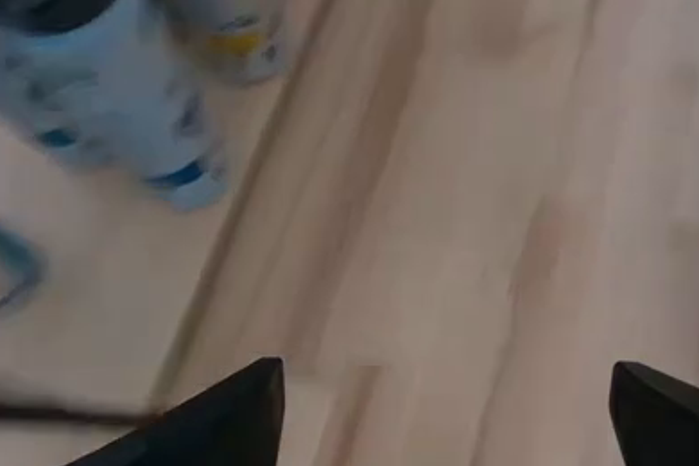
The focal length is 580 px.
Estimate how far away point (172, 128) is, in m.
0.28
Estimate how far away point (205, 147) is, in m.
0.31
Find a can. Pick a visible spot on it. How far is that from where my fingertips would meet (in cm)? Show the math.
Where the fingertips would meet: pixel (464, 394), depth: about 11.0 cm
Can: pixel (103, 69), depth: about 22.3 cm
Ahead = object depth - fingertip depth = 22.3 - 11.0 = 11.3 cm
Right of the fingertips: about -12.9 cm
Down from the fingertips: about -10.6 cm
Total distance = sqrt(ahead^2 + right^2 + down^2) = sqrt(11.3^2 + (-12.9)^2 + (-10.6)^2) = 20.2 cm
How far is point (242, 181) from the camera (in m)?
0.36
